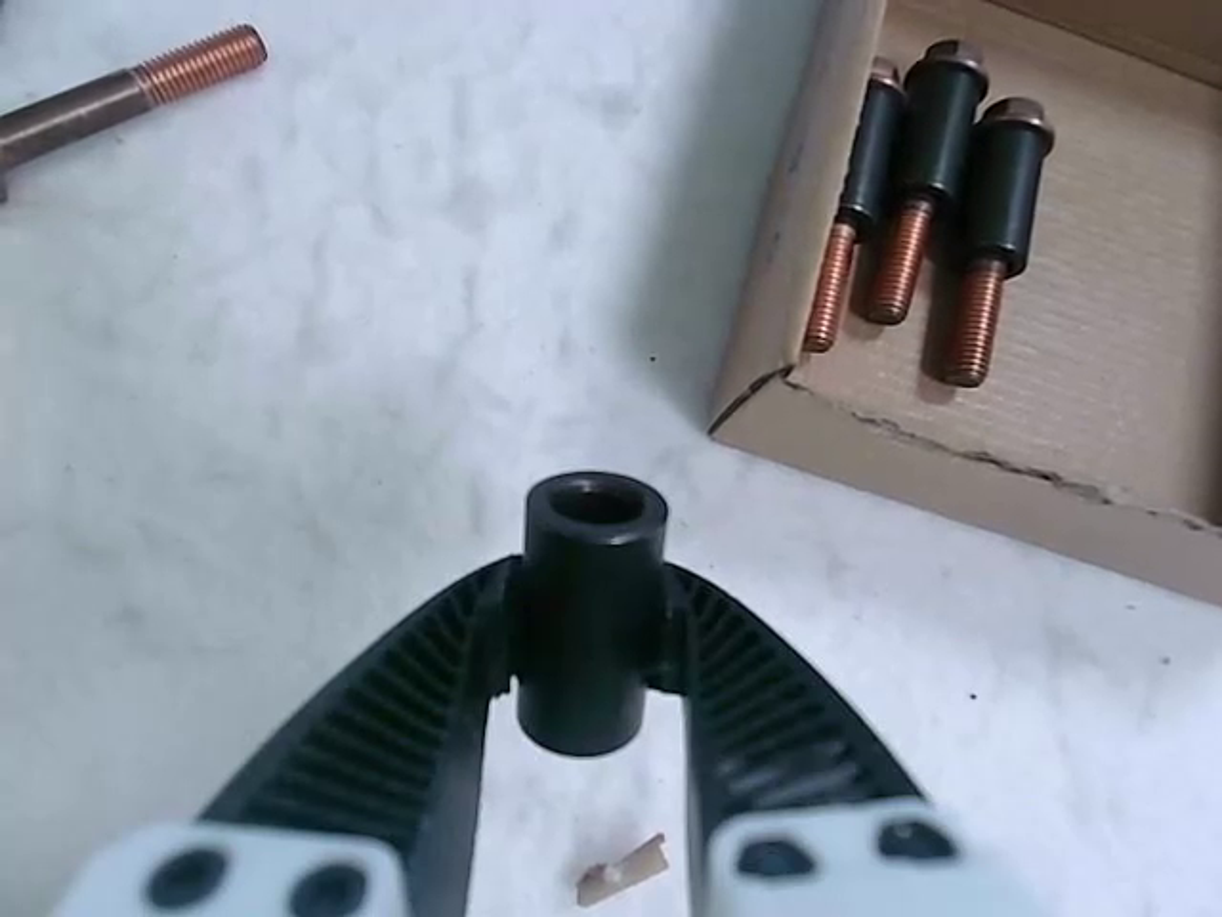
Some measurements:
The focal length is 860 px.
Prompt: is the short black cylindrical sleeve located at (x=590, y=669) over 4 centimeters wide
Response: No

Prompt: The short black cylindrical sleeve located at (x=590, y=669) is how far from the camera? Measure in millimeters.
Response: 121 millimeters or so.

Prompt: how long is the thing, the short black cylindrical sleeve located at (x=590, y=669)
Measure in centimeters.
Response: I'd guess 4.2 centimeters.

